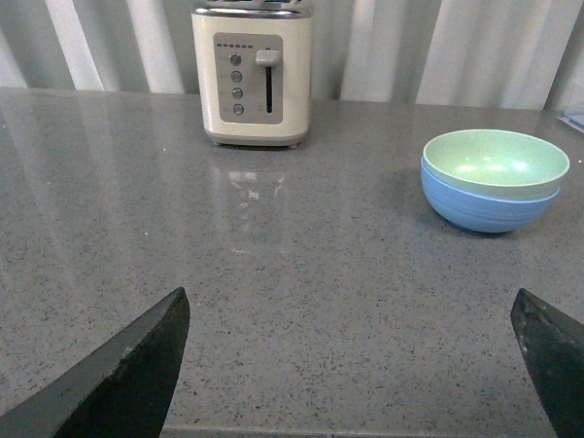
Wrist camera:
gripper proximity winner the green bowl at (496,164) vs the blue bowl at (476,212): the blue bowl
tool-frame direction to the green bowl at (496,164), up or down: down
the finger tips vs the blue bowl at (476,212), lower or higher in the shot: lower
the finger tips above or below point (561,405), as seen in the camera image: above
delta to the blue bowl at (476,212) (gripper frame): right 14.5 cm, down 10.3 cm, forward 23.6 cm
